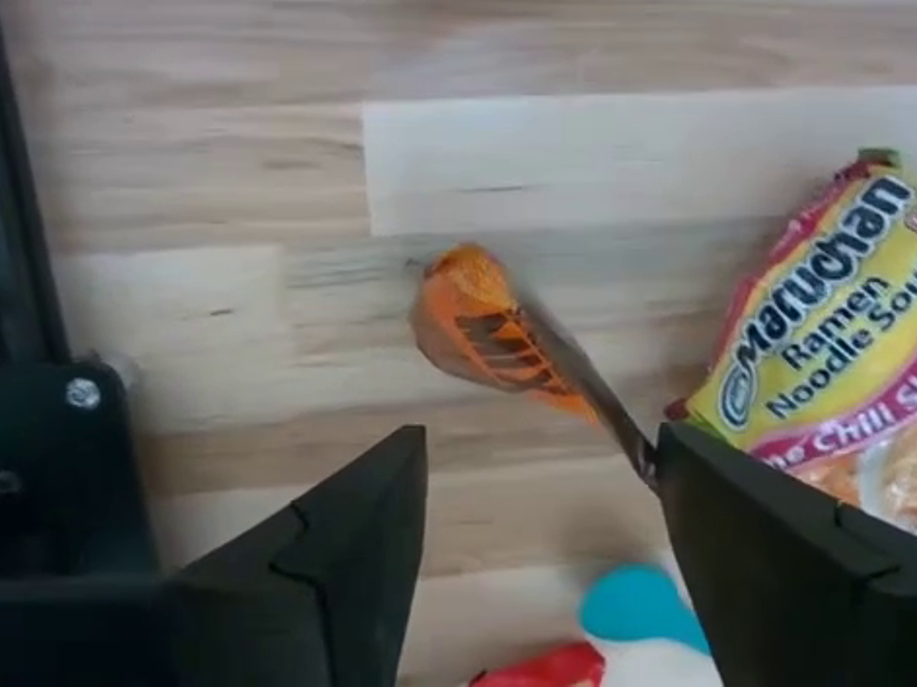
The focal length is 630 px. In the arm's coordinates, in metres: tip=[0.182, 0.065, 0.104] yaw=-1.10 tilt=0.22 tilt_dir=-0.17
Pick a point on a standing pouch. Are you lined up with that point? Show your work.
Standing pouch: at (487, 337)
Spot straight below the gripper: (494, 362)
Offset right in the image ≈ -0.002 m
Offset up in the image ≈ 0.007 m
Image right, in the arm's axes = (cos(yaw), sin(yaw)) = (cos(-1.10), sin(-1.10)) = (0.454, -0.891)
Image up, in the arm's axes = (-sin(yaw), cos(yaw)) = (0.891, 0.454)
Move = offset right · image right + offset up · image up = -0.002 · (0.454, -0.891) + 0.007 · (0.891, 0.454) = (0.005, 0.005) m
Target = tip + move = (0.182, 0.065) + (0.005, 0.005) = (0.187, 0.070) m
Distance to move = √(0.005² + 0.005²) = 0.007 m
Lined up (within 0.02 m)? 0.007 < 0.02, so yes
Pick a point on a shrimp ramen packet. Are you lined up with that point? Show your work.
Shrimp ramen packet: at (861, 337)
Spot straight below the gripper: (494, 362)
Offset right in the image ≈ 0.117 m
Offset up in the image ≈ 0.005 m
Image right, in the arm's axes = (cos(yaw), sin(yaw)) = (cos(-1.10), sin(-1.10)) = (0.454, -0.891)
Image up, in the arm's axes = (-sin(yaw), cos(yaw)) = (0.891, 0.454)
Move = offset right · image right + offset up · image up = 0.117 · (0.454, -0.891) + 0.005 · (0.891, 0.454) = (0.058, -0.102) m
Target = tip + move = (0.182, 0.065) + (0.058, -0.102) = (0.240, -0.037) m
Distance to move = √(0.058² + (-0.102)²) = 0.117 m
Lined up (within 0.02 m)? 0.117 ≥ 0.02, so no
